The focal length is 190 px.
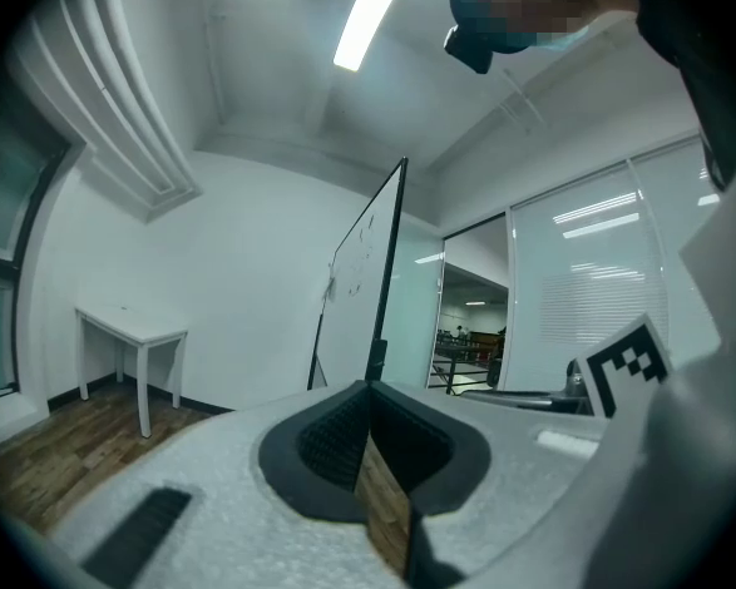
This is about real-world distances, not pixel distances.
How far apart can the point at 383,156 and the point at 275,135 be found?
1401 mm

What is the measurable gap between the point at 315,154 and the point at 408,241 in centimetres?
151.6

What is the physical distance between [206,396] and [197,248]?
4.442ft

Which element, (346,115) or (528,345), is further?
(346,115)

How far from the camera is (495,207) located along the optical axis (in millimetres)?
1641

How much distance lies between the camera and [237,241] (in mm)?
1481

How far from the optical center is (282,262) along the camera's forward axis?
1.622 metres

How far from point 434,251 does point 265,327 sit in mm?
2029

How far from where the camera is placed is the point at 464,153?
6.891 feet

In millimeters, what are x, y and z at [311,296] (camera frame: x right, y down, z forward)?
(-518, 18, 1695)

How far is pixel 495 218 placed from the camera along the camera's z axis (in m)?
1.636

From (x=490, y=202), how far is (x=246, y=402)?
123.97 inches

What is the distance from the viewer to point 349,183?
2014mm

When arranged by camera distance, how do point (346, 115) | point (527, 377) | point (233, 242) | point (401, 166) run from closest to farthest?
point (401, 166)
point (527, 377)
point (233, 242)
point (346, 115)

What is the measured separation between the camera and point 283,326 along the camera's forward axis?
1.595 meters

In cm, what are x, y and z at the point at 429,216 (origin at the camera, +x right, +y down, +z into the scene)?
(83.3, -106.0, 238.5)

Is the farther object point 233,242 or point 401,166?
point 233,242

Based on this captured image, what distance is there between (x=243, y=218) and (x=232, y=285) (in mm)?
631

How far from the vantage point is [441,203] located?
2.412 meters

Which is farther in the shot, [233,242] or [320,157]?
[320,157]

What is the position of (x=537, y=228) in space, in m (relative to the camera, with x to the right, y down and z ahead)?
(1.391, -0.533, 1.203)

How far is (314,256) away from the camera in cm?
172.7

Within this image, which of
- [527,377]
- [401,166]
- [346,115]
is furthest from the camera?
[346,115]
